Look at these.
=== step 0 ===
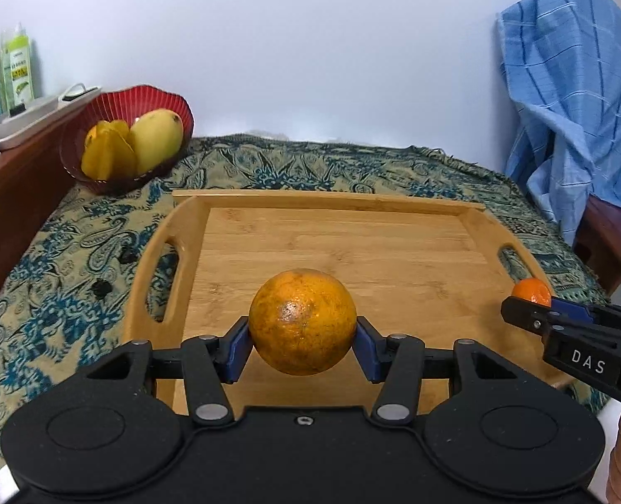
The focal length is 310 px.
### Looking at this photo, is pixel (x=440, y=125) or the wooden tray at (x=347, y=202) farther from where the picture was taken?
Pixel (x=440, y=125)

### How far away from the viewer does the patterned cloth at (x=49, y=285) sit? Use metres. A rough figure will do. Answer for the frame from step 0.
Approximately 0.23 metres

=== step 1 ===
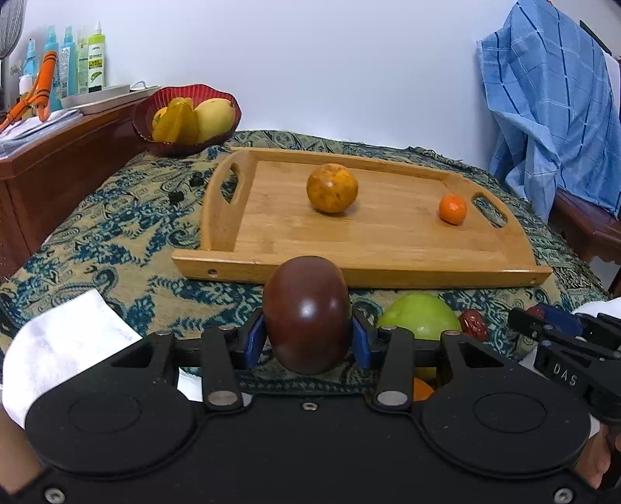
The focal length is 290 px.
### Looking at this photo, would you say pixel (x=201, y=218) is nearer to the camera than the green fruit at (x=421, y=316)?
Nope

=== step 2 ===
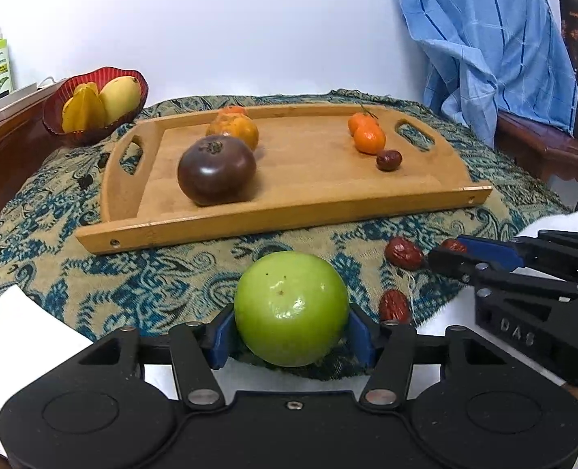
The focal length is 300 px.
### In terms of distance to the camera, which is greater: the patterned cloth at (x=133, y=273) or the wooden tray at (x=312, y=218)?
The wooden tray

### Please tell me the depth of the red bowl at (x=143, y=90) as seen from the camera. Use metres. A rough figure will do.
Approximately 0.47 metres

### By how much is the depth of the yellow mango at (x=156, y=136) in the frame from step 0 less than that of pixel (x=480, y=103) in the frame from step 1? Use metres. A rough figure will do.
0.33 metres

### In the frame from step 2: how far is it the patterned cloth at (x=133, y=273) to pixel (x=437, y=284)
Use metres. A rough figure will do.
Approximately 0.22 metres

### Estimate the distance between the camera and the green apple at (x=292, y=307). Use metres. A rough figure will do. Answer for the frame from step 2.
Approximately 0.12 metres

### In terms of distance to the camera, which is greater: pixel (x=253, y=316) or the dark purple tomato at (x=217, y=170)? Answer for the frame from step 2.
The dark purple tomato at (x=217, y=170)

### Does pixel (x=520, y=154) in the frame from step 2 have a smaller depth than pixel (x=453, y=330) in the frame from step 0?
Nope

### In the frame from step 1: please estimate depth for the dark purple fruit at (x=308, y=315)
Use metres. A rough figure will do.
Approximately 0.12 metres

